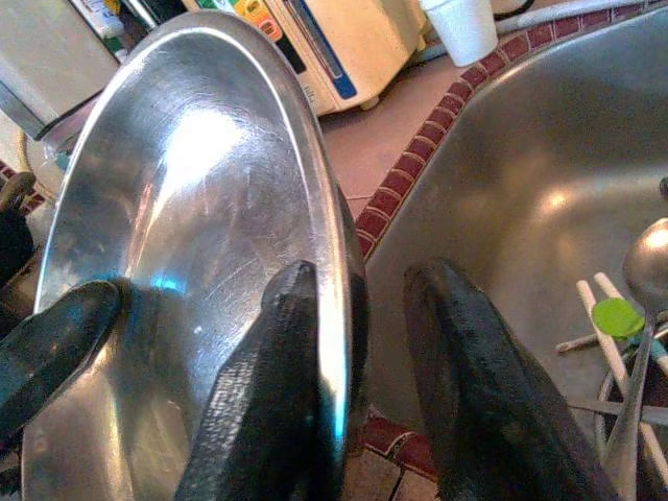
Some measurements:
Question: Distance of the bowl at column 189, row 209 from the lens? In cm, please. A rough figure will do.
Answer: 18

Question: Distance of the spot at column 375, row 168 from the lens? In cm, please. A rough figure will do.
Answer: 30

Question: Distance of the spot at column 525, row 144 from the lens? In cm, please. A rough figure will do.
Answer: 34

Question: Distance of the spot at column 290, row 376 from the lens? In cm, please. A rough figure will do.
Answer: 6

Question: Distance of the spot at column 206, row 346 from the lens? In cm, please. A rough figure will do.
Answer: 15

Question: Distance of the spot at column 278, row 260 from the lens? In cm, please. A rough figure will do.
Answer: 13

